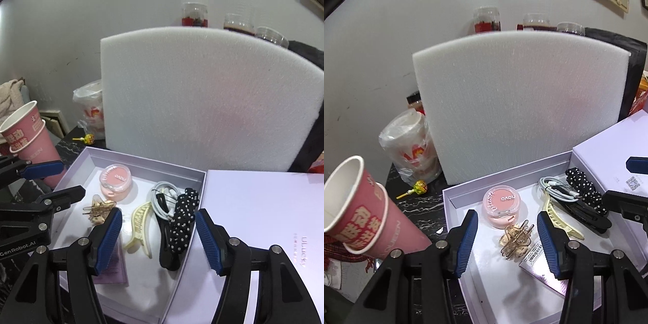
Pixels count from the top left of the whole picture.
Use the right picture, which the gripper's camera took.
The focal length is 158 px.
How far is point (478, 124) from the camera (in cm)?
22.6
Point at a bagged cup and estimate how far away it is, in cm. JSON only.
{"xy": [408, 148], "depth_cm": 23.5}
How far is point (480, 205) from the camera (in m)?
0.26
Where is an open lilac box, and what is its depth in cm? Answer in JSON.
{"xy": [465, 200], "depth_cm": 24.9}
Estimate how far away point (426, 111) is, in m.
0.20
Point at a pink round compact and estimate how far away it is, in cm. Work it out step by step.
Location: (501, 202)
Opposite edges: (501, 185), (501, 228)
Span in the image = 228 − 185 = 43 px
True span ≈ 6.6 cm
Depth = focal length × true span / span in the image = 158 × 6.6 / 43 = 24.3 cm
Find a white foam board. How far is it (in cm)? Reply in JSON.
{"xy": [519, 107], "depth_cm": 21.4}
